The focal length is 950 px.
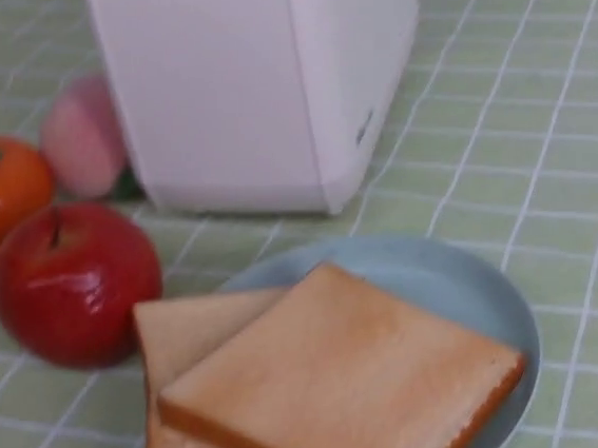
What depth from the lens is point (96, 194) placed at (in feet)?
2.016

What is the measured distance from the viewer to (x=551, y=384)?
1.428 ft

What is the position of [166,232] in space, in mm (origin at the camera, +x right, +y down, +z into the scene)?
(-82, 6, 607)

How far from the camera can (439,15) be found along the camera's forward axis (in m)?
0.770

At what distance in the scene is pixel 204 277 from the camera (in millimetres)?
562

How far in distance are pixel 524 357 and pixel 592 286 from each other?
0.068m

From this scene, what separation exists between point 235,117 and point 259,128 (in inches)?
0.55

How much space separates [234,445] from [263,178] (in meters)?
0.192

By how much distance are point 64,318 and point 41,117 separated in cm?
32.6

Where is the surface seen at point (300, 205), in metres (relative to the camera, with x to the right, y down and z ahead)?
(0.001, -0.011, 0.556)

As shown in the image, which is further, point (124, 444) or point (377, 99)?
point (377, 99)

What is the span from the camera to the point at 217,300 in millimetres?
480

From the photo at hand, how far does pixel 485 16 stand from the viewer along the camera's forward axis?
0.751 m

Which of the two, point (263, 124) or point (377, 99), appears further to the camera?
point (377, 99)

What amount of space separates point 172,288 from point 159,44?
0.137m

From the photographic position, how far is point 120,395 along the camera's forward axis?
49.7cm

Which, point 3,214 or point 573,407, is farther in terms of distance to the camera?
point 3,214

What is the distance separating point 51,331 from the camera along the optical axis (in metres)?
0.481

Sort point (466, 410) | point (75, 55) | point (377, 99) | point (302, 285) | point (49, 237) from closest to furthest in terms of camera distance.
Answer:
point (466, 410) < point (302, 285) < point (49, 237) < point (377, 99) < point (75, 55)

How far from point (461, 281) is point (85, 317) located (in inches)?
7.40

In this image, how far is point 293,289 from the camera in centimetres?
46.1

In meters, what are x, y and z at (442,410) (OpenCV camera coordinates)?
(0.060, 0.079, 0.395)

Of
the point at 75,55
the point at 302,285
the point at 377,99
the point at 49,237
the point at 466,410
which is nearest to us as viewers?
the point at 466,410
